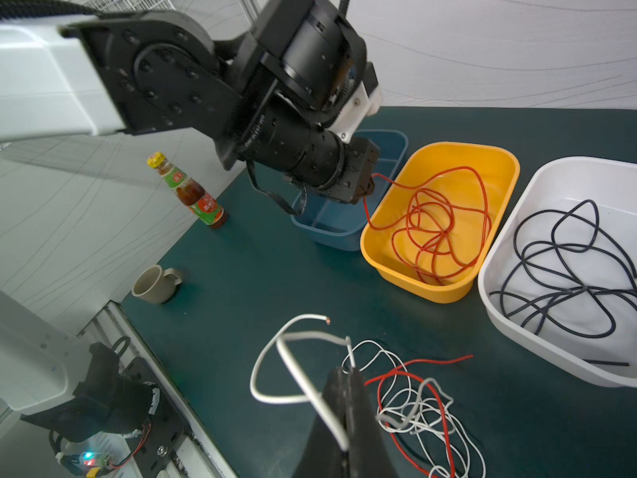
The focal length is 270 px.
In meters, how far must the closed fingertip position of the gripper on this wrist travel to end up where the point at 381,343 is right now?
0.29

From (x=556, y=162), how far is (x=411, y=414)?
1.182 ft

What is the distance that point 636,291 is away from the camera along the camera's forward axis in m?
0.28

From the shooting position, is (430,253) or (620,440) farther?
(430,253)

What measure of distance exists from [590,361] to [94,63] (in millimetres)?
479

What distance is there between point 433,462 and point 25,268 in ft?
2.45

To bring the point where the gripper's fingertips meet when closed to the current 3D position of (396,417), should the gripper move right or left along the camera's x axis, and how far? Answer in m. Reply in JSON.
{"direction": "right", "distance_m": 0.084}

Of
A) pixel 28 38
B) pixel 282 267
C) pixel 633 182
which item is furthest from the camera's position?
pixel 282 267

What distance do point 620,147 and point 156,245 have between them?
3.101 ft

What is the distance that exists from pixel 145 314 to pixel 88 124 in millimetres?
513

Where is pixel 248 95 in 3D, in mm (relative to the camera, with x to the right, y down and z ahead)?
(-50, -97, 197)

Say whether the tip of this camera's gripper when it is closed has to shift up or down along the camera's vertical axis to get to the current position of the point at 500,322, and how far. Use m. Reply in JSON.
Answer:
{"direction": "down", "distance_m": 0.038}

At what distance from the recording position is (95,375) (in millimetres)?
359

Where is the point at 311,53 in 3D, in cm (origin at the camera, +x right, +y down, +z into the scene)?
(-0.4, -12.5, 19.1)

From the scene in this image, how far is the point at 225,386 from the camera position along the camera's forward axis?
42.0 centimetres

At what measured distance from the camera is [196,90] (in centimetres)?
18.3

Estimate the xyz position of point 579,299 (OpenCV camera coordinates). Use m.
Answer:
(0.312, 0.067, 0.298)

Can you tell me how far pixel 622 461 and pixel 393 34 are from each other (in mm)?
708

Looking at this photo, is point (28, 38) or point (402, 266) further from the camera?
point (402, 266)

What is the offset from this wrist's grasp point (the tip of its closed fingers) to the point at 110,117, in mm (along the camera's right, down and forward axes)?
(-138, -120, 81)

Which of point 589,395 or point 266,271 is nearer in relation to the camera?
point 589,395

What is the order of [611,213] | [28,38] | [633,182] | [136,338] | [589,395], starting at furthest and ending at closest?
[136,338]
[611,213]
[633,182]
[589,395]
[28,38]

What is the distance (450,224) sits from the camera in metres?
0.42

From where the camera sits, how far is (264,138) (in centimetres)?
21.3

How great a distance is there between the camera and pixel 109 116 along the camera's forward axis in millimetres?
176

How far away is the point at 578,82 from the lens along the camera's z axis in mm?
435

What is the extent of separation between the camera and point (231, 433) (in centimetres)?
37.7
